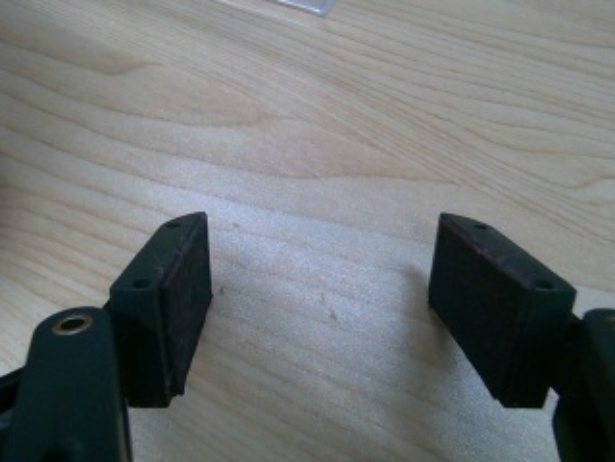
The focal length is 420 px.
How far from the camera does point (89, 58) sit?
0.489ft

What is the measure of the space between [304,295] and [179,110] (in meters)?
0.077

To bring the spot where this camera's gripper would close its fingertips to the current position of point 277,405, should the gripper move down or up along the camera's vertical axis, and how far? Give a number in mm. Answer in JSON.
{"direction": "down", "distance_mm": 34}

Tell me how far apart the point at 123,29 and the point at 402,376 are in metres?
0.156

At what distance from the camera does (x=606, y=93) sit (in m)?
0.150

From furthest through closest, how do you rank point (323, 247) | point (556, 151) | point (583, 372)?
point (556, 151) → point (323, 247) → point (583, 372)

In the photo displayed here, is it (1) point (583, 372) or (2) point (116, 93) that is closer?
(1) point (583, 372)

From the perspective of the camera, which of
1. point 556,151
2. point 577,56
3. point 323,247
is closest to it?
point 323,247

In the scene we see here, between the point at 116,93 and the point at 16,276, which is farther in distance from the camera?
the point at 116,93

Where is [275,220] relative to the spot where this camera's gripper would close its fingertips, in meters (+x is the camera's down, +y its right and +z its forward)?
(-0.009, -0.013, 0.008)

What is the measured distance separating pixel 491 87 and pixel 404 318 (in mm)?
93

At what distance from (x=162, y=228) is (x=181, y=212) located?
0.035 m

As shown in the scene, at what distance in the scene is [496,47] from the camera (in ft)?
0.525

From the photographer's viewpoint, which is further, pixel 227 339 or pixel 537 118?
pixel 537 118

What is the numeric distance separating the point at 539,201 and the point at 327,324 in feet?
0.246

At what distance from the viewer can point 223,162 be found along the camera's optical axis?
5.09 inches

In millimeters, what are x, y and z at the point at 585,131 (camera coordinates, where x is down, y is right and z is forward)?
(-33, 92, 142)

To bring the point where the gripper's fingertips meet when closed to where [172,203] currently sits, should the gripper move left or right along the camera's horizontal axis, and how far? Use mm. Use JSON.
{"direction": "left", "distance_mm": 43}

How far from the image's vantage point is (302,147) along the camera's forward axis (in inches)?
5.25

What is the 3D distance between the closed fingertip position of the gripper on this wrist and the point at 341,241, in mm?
9

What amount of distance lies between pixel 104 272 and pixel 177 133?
0.166 ft

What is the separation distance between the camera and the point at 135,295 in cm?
6.4

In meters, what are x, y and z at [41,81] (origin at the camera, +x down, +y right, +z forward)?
(-0.053, -0.094, 0.143)

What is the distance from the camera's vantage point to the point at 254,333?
10.5cm

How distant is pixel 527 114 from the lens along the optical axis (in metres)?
0.144

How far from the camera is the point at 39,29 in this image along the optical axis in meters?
0.155

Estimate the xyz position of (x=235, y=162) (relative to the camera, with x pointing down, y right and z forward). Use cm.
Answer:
(-2.1, -2.3, 12.9)
